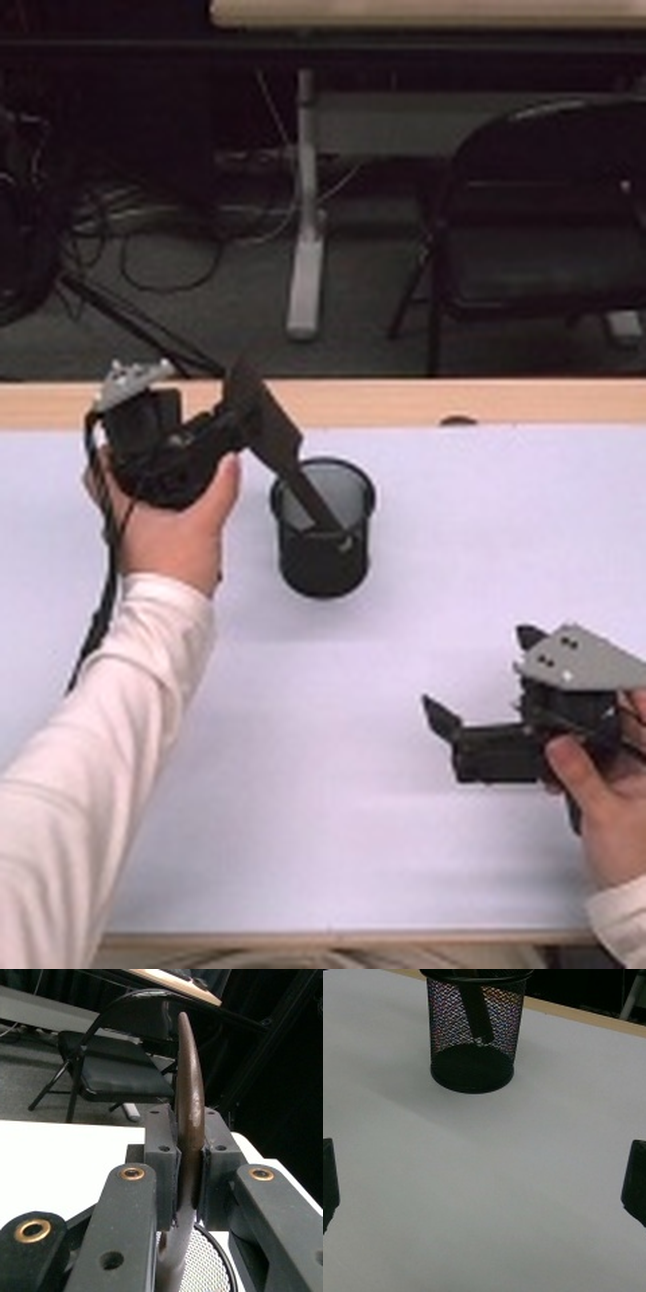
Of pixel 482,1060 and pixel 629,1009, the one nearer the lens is pixel 482,1060.
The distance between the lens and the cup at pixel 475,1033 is 23.0 cm.
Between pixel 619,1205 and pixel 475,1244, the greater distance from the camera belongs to pixel 619,1205.
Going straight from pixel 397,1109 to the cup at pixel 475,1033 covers 9.1 cm.
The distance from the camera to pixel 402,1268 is 15.5 cm.
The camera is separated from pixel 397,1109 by 24.6 cm.
